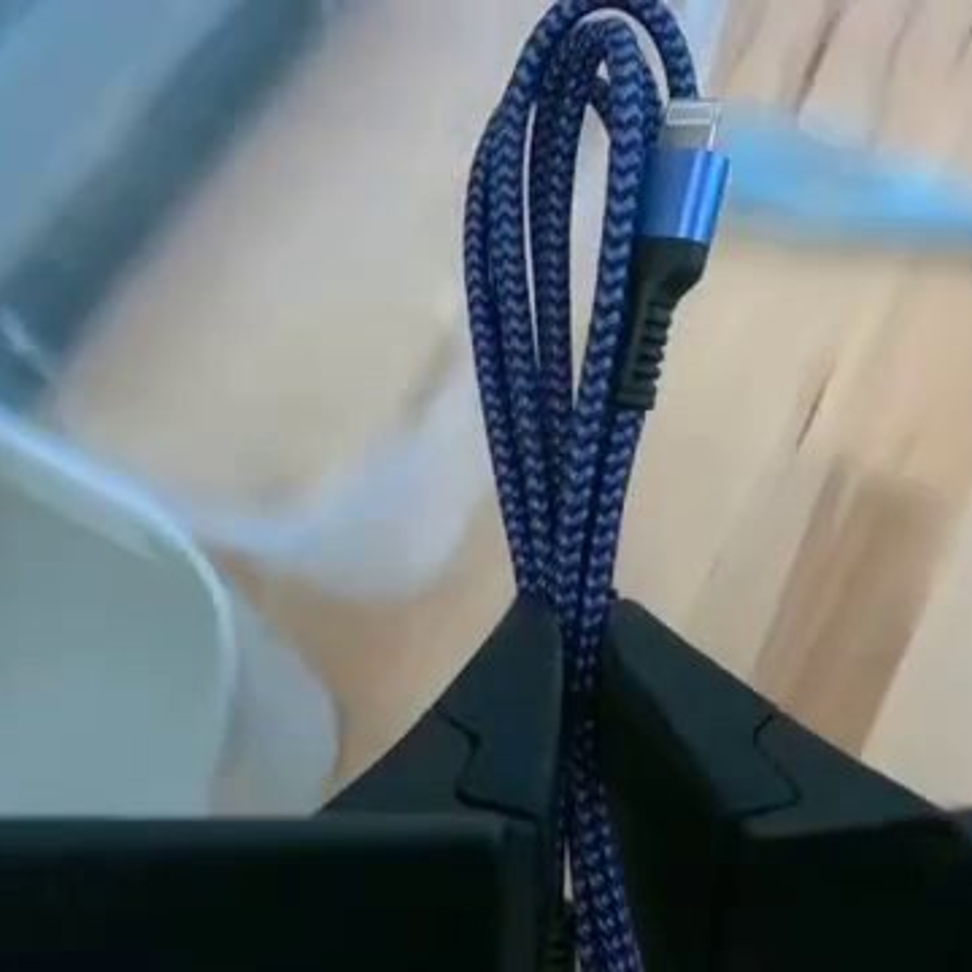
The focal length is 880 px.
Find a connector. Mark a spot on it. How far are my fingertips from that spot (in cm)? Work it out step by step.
Where the fingertips would meet: pixel (581, 647), depth ≈ 11.0 cm
Connector: pixel (689, 166), depth ≈ 9.8 cm
Forward = object depth - fingertip depth = 9.8 - 11.0 = -1.2 cm
Right of the fingertips ≈ 1.1 cm
Down from the fingertips ≈ -5.6 cm
Distance = √(forward² + right² + down²) = √((-1.2)² + 1.1² + (-5.6)²) = 5.8 cm
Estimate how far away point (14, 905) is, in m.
0.036
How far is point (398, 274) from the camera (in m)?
0.242
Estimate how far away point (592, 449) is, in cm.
10.0
